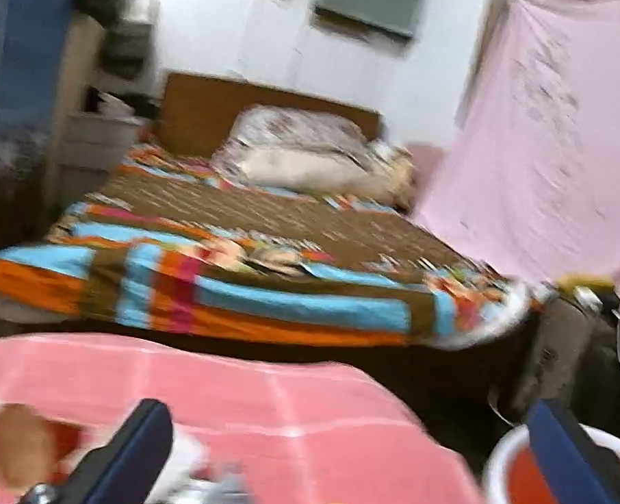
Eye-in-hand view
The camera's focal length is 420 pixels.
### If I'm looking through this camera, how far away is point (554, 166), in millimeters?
1304 millimeters

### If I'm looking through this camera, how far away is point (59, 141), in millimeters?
1836 millimeters

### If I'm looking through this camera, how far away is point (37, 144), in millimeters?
1444 millimeters

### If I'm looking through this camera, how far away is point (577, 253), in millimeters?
1156 millimeters

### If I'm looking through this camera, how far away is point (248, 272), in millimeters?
728 millimeters

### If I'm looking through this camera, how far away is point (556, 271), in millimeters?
1232 millimeters

